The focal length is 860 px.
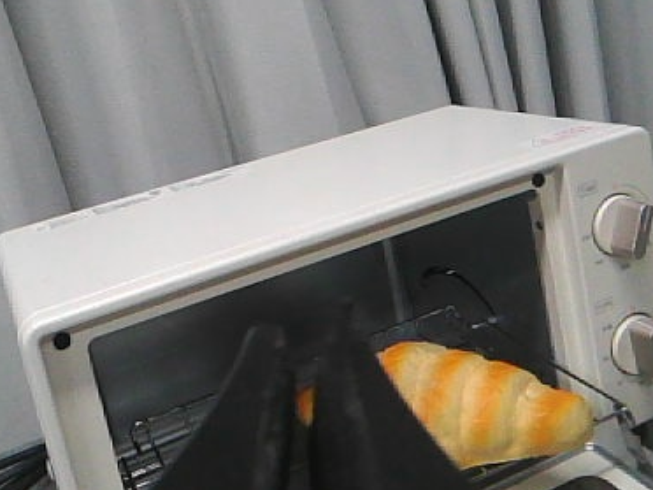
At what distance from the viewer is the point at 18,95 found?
0.661 metres

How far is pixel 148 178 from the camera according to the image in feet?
2.343

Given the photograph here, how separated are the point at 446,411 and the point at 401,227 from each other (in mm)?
93

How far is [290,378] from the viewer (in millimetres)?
98

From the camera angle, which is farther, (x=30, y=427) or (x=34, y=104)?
(x=30, y=427)

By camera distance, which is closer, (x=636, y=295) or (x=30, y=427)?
(x=636, y=295)

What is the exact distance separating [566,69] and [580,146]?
1.567 ft

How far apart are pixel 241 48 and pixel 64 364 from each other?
422mm

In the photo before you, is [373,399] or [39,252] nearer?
[373,399]

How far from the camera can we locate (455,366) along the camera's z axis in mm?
449

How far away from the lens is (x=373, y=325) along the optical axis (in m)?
0.634

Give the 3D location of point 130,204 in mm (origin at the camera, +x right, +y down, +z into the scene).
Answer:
(-125, -26, 551)

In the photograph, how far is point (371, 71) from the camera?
0.834 m

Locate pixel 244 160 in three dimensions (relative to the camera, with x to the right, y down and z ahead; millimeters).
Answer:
(-75, -77, 789)

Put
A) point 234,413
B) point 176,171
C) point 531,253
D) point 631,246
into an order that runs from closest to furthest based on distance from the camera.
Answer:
point 234,413 < point 631,246 < point 531,253 < point 176,171

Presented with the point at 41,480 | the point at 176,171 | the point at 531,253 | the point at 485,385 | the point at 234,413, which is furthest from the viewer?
the point at 176,171

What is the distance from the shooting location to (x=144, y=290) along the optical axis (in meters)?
0.391

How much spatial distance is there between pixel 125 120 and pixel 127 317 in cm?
33.5

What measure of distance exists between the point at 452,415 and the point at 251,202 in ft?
0.529

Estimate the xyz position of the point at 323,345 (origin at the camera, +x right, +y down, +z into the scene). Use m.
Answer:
(0.000, 0.012, 0.106)

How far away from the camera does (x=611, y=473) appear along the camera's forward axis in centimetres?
48.4

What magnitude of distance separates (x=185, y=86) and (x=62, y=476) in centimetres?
41.5

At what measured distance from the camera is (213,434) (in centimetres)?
8.6
